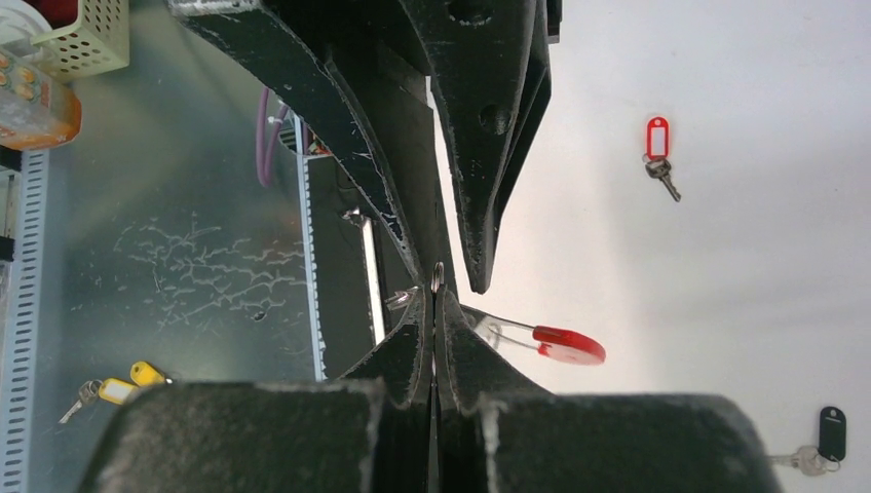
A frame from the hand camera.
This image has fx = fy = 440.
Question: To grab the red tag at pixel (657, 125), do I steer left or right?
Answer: From what I can see, right.

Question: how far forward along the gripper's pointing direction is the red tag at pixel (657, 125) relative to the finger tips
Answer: About 32.6 centimeters, forward only.

